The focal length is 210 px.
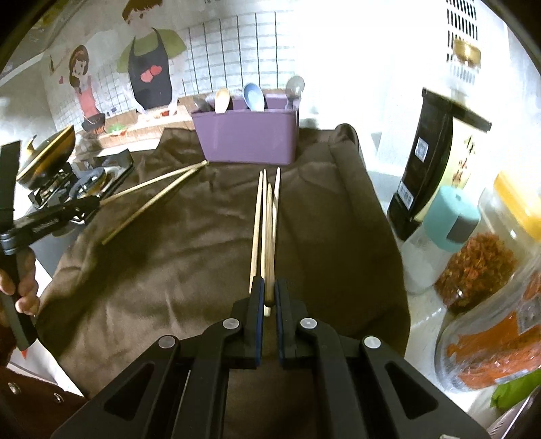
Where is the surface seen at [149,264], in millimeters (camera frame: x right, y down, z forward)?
(-152, 44, 230)

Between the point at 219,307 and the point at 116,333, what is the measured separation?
13.3 cm

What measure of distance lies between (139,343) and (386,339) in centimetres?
23.3

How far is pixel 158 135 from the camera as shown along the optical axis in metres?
0.522

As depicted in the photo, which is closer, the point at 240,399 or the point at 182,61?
the point at 240,399

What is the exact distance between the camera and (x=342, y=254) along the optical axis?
0.223 meters

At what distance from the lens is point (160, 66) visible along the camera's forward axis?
1.191ft

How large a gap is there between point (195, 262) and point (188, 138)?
0.366 metres

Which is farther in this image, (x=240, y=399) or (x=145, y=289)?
(x=145, y=289)

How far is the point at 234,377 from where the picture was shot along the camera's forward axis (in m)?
0.145

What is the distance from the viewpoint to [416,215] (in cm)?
20.7

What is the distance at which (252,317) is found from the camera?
0.255 ft

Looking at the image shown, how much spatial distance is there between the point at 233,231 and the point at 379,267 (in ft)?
0.576

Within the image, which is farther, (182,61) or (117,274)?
(182,61)

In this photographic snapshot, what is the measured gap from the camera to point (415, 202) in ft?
0.656

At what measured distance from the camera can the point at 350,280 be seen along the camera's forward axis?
19.9 centimetres

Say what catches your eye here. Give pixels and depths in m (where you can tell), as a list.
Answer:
- small gas stove (81, 182)
- brown cloth (189, 250): 0.243 m
- purple utensil holder (249, 136): 0.324 m
- dark box (429, 176): 0.169 m
- gold pot (47, 155)

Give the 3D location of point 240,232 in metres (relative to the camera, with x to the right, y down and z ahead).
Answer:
(-0.036, 0.004, 0.258)
